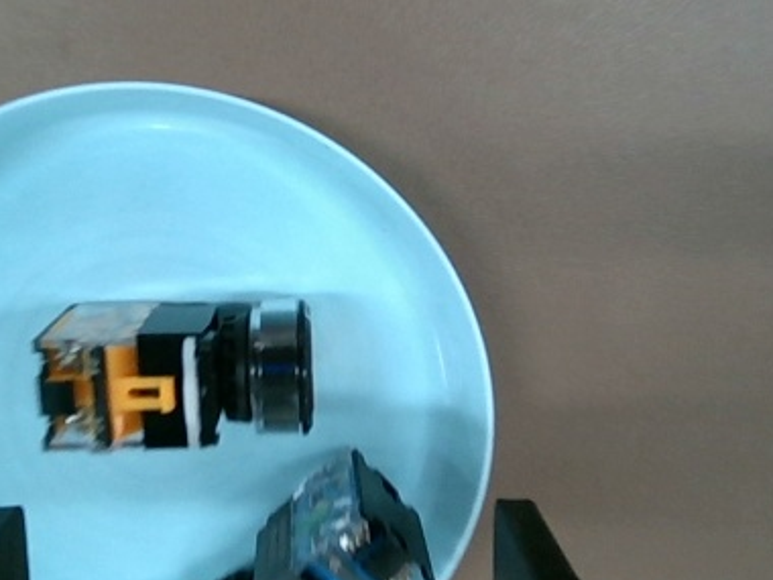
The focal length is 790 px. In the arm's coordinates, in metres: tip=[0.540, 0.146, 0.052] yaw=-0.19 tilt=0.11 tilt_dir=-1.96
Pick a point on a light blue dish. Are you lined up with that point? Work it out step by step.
Light blue dish: at (116, 190)
Where the gripper would land: (277, 444)
Error right in the image ~ -0.043 m
Error up in the image ~ 0.061 m
Image right, in the arm's axes = (cos(yaw), sin(yaw)) = (cos(-0.19), sin(-0.19)) = (0.982, -0.189)
Image up, in the arm's axes = (-sin(yaw), cos(yaw)) = (0.189, 0.982)
Move = error right * image right + error up * image up = -0.043 * (0.982, -0.189) + 0.061 * (0.189, 0.982) = (-0.031, 0.068) m
Target = tip + move = (0.540, 0.146) + (-0.031, 0.068) = (0.509, 0.214) m
Length of the move = sqrt((-0.031)**2 + 0.068**2) = 0.075 m
Lined up (within 0.02 m)? 0.075 >= 0.02, so no
